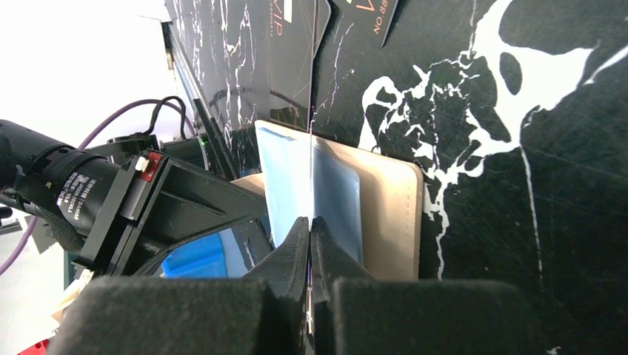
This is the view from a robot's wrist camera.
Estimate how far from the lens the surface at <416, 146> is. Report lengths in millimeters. 107
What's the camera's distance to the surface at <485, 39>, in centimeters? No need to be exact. 8
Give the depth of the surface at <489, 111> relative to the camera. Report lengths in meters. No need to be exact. 0.08
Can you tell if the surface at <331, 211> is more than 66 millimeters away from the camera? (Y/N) Y
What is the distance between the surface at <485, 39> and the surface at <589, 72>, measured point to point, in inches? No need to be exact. 1
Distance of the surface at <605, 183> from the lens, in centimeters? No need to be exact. 6
